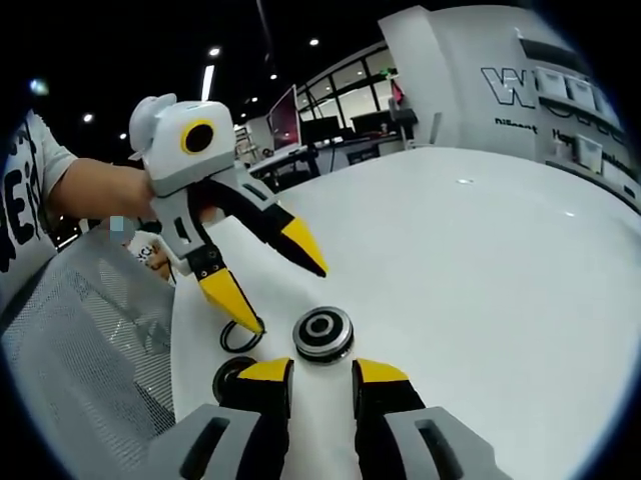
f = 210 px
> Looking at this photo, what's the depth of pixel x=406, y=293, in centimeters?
17.2
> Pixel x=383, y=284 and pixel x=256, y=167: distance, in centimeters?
61.0
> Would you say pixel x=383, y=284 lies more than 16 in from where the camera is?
no
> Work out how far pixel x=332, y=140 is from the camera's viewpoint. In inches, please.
89.4
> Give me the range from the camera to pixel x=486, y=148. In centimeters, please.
126.8
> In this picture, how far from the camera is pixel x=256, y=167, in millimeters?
633
